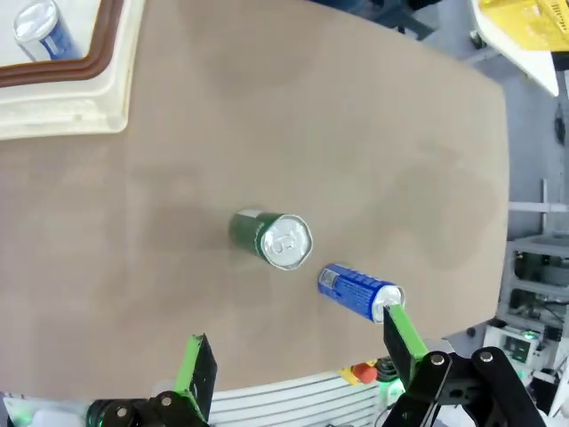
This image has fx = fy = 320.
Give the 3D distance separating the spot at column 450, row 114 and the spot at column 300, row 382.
That's roughly 66.0 centimetres.

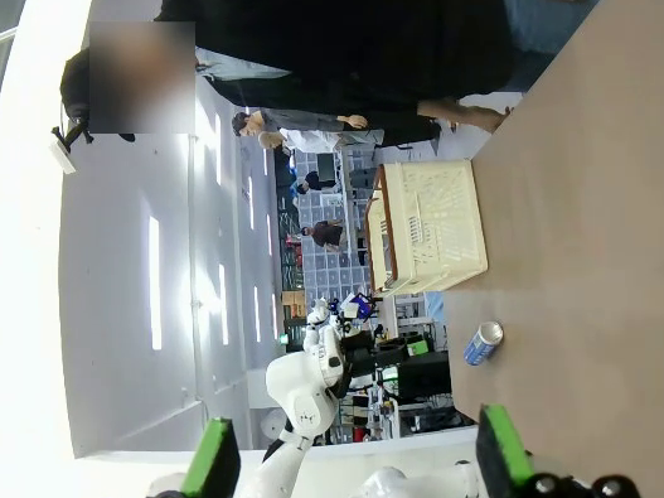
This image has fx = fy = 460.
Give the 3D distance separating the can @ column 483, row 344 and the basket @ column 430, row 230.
That's roughly 25.1 centimetres.

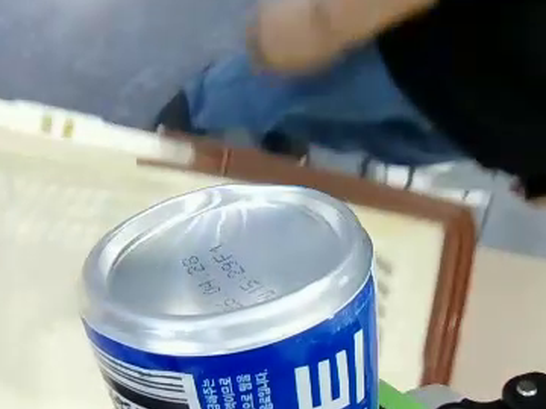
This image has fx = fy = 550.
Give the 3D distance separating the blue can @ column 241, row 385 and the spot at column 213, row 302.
That's roughly 1.4 centimetres.

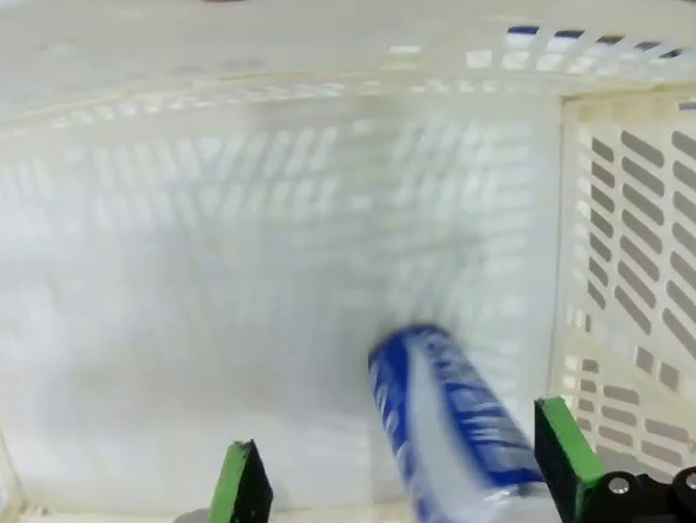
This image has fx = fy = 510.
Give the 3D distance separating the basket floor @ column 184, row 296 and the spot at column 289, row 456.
That's roughly 10.8 centimetres.

